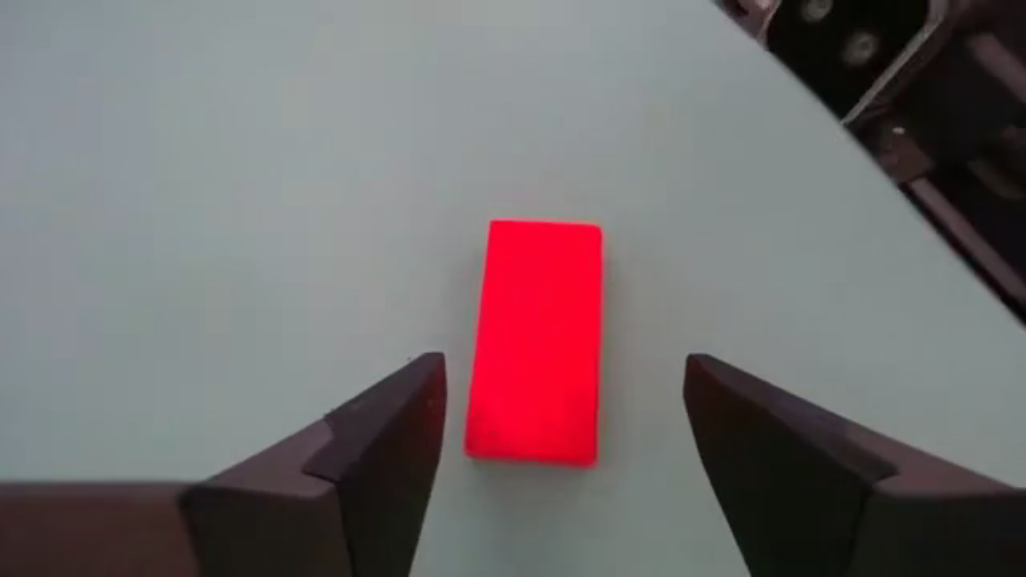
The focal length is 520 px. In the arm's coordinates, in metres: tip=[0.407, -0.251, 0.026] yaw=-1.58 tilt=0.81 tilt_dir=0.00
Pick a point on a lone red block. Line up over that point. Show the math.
Lone red block: at (537, 340)
Going straight down, the gripper lands at: (559, 406)
Offset right in the image: about -0.005 m
Offset up in the image: about 0.016 m
Image right, in the arm's axes = (cos(yaw), sin(yaw)) = (cos(-1.58), sin(-1.58)) = (-0.009, -1.000)
Image up, in the arm's axes = (-sin(yaw), cos(yaw)) = (1.000, -0.009)
Move = offset right * image right + offset up * image up = -0.005 * (-0.009, -1.000) + 0.016 * (1.000, -0.009) = (0.016, 0.005) m
New position = tip + move = (0.407, -0.251) + (0.016, 0.005) = (0.423, -0.246) m
Length of the move = sqrt(0.016^2 + 0.005^2) = 0.017 m
Lined up to begin with (within 0.02 m)? 0.017 < 0.02, so yes
